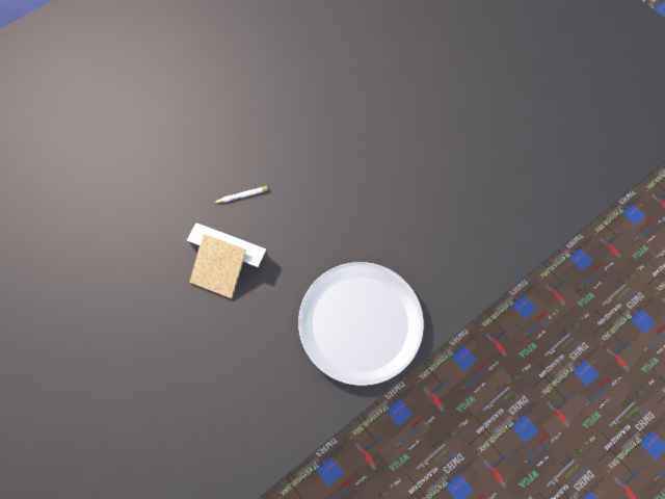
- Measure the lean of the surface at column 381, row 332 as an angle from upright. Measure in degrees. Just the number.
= 90
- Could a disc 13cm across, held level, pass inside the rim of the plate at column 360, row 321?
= Yes
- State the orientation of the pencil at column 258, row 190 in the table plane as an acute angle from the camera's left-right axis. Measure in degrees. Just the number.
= 17
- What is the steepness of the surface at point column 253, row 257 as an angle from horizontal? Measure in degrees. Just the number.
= 1
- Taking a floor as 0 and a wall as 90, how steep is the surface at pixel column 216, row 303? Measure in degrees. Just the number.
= 0
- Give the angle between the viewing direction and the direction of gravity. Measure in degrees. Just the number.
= 21
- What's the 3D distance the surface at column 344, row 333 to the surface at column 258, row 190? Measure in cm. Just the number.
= 32
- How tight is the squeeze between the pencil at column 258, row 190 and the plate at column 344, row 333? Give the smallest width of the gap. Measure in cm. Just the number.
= 20
